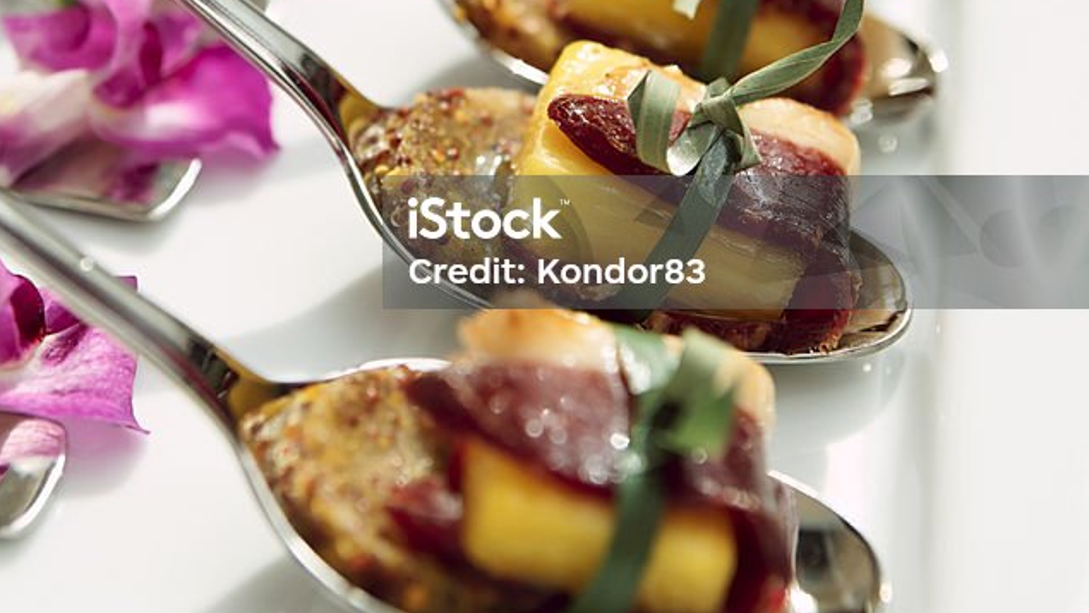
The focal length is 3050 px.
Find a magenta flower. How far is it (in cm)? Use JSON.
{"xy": [115, 84], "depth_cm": 35.4}
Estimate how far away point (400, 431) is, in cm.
31.3
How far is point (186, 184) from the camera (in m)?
0.36
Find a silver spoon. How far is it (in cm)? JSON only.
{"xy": [244, 33], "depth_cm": 34.2}
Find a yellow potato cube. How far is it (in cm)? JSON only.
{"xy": [583, 534], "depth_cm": 29.7}
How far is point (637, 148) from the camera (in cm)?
33.0
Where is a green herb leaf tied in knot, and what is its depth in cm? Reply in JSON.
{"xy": [655, 436], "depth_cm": 29.8}
